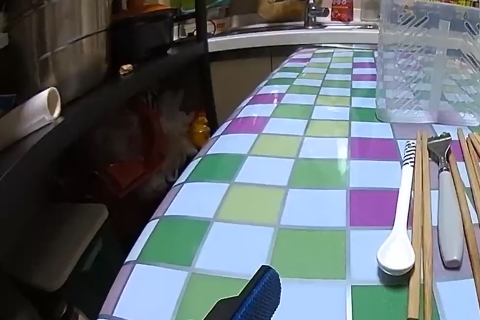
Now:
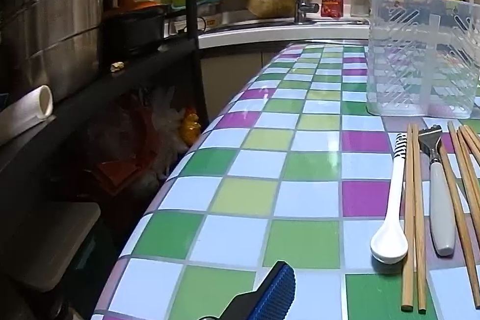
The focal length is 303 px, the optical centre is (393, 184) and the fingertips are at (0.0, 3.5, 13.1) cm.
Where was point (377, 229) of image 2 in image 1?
[384, 239]
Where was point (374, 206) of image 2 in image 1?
[382, 215]
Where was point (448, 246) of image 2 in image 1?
[455, 257]
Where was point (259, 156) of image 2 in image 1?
[267, 163]
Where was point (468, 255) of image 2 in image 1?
[476, 267]
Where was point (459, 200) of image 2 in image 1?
[467, 210]
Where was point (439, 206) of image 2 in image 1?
[447, 216]
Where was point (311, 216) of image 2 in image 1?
[318, 225]
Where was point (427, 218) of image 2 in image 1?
[435, 228]
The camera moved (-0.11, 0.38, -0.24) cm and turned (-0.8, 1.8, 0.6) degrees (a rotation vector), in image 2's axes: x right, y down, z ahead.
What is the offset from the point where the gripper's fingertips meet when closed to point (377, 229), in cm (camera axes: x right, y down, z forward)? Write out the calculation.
Same point in image 1: (384, 239)
Lens distortion: small
Corrected for the turn = (384, 239) rotated by (0.8, -1.8, -0.6) degrees = (375, 235)
Parallax in y = 235 - 229 = 6 px, too small to triangulate
Estimated depth ≈ 20.4 cm
Right of the camera = (x - centre x) · depth / focal length = (377 - 393) · 20.4 / 303 = -1.1 cm
Down from the camera = (y - centre y) · depth / focal length = (229 - 184) · 20.4 / 303 = 3.0 cm
Offset = (right, down, depth) - fingertips = (-1.1, 3.0, 20.4) - (0.0, 3.5, 13.1) = (-1.1, -0.5, 7.3) cm
Between the fingers? no
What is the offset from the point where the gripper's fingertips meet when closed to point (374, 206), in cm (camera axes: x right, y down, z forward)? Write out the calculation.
Same point in image 1: (382, 215)
Lens distortion: small
Corrected for the turn = (382, 215) rotated by (0.8, -1.8, -0.6) degrees = (373, 211)
Parallax in y = 211 - 206 = 5 px, too small to triangulate
Estimated depth ≈ 22.3 cm
Right of the camera = (x - centre x) · depth / focal length = (374 - 393) · 22.3 / 303 = -1.4 cm
Down from the camera = (y - centre y) · depth / focal length = (206 - 184) · 22.3 / 303 = 1.6 cm
Offset = (right, down, depth) - fingertips = (-1.4, 1.6, 22.3) - (0.0, 3.5, 13.1) = (-1.4, -1.9, 9.2) cm
Between the fingers? no
